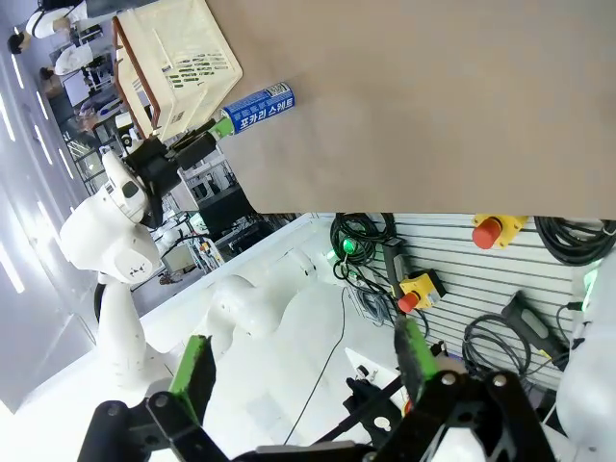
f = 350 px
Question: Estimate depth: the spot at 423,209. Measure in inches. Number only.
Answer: 19.5

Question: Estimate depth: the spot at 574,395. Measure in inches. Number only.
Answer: 10.1

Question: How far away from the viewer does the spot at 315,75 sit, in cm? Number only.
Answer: 51.5

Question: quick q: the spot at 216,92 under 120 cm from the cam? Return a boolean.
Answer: true

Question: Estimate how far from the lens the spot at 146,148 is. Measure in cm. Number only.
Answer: 49.4

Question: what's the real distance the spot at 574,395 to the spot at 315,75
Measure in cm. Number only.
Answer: 56.2

